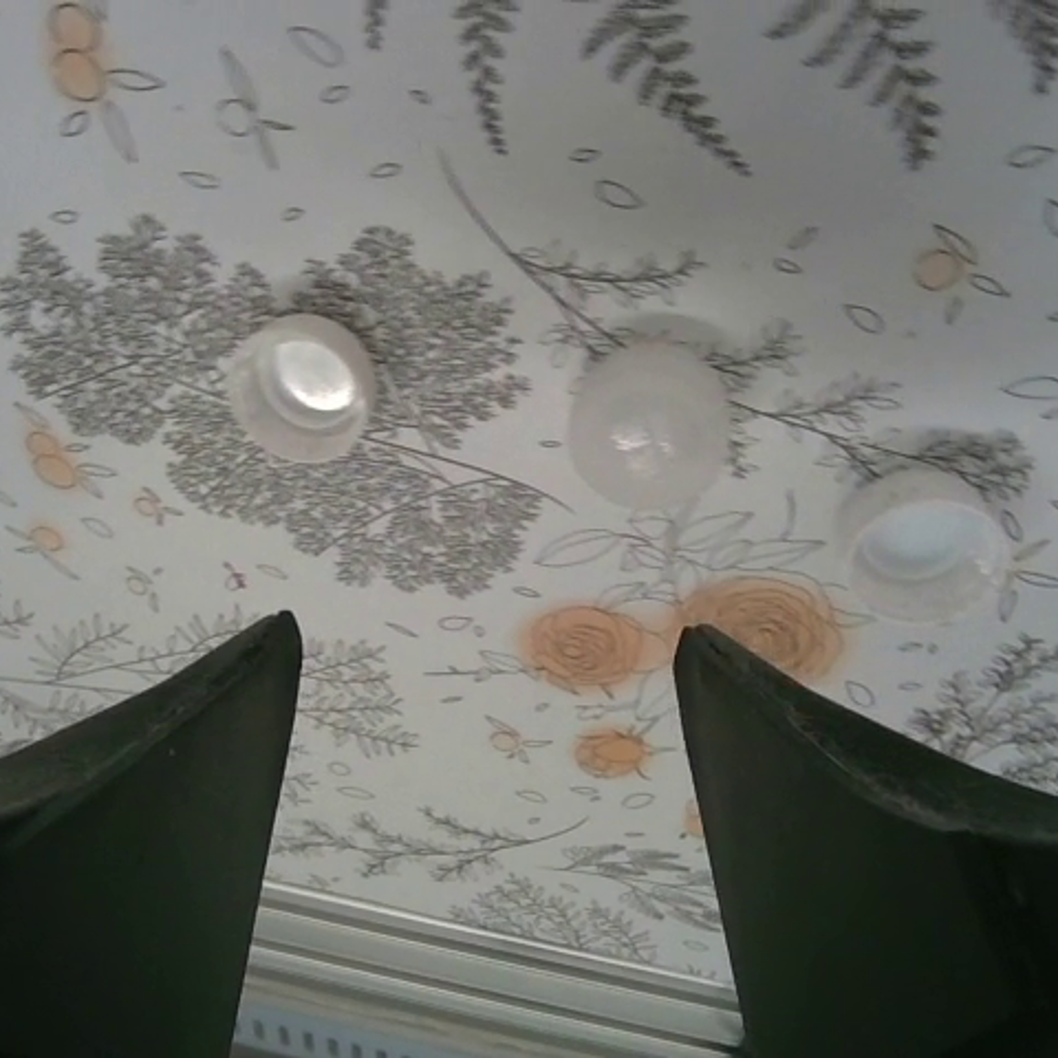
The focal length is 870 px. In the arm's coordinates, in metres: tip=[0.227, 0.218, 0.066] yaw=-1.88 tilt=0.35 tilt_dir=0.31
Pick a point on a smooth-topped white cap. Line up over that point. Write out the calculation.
Smooth-topped white cap: at (303, 373)
Spot straight below the gripper: (540, 478)
Error right in the picture ≈ -0.050 m
Error up in the picture ≈ 0.024 m
Picture right, in the arm's axes = (cos(yaw), sin(yaw)) = (cos(-1.88), sin(-1.88)) = (-0.304, -0.953)
Picture up, in the arm's axes = (-sin(yaw), cos(yaw)) = (0.953, -0.304)
Move = error right × picture right + error up × picture up = -0.050 × (-0.304, -0.953) + 0.024 × (0.953, -0.304) = (0.038, 0.040) m
New position = tip + move = (0.227, 0.218) + (0.038, 0.040) = (0.265, 0.258) m
Length of the move = √(0.038² + 0.040²) = 0.055 m
Lined up to begin with (within 0.02 m)? 0.055 ≥ 0.02, so no
